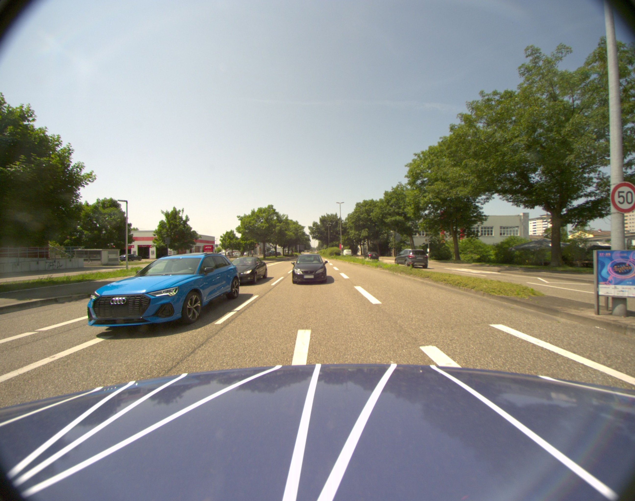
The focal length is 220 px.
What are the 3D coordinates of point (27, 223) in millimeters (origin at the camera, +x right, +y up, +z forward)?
(-12314, 1227, 9414)

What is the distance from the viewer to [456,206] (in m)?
23.6

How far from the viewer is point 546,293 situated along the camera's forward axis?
835cm

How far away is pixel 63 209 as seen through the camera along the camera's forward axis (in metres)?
10.9

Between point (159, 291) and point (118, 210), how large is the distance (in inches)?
1470

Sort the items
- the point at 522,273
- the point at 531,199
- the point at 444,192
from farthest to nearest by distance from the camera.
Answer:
the point at 444,192, the point at 531,199, the point at 522,273

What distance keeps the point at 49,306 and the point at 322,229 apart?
67.9 meters

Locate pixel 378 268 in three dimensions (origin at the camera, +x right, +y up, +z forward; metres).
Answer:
(4.70, -1.23, 17.64)

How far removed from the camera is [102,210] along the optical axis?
29157 millimetres

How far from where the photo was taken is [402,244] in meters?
61.2

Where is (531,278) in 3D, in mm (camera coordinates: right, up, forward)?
(13048, -1585, 13638)

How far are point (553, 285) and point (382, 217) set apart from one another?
30920 mm

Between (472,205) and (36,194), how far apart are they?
35.0 m

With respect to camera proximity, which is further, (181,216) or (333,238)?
(333,238)

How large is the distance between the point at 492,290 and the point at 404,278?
5.76 m

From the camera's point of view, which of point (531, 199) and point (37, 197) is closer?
point (37, 197)

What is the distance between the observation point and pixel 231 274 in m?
7.50

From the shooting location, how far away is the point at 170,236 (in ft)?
110

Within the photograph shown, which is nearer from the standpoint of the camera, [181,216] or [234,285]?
[234,285]

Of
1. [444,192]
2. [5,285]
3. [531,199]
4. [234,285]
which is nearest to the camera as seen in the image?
[234,285]

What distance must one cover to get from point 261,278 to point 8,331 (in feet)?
31.4

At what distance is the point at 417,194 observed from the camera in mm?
26087

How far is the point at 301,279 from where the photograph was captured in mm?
10157
